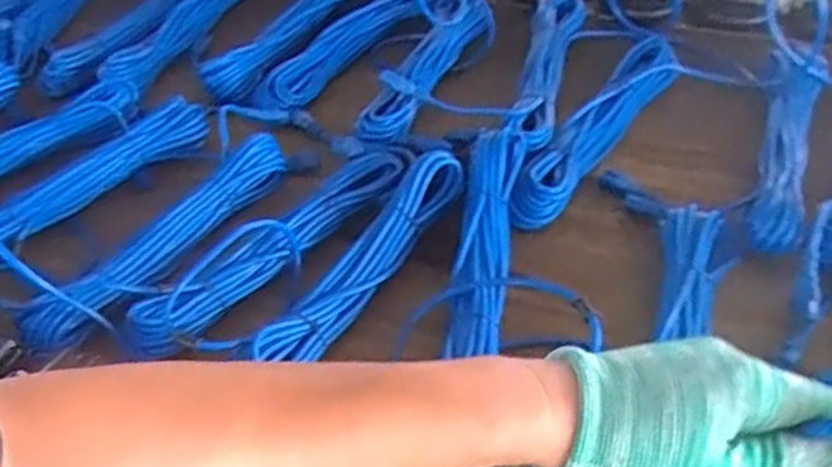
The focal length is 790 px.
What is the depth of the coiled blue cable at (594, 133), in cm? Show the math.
Opposite edges: (668, 43), (511, 225)
True span: about 28.1 cm
Span in pixels = sqrt((668 - 511)^2 + (225 - 43)^2) = 240 px
Distance = focal length * true span / span in pixels = 790 * 28.1 / 240 = 92.5 cm
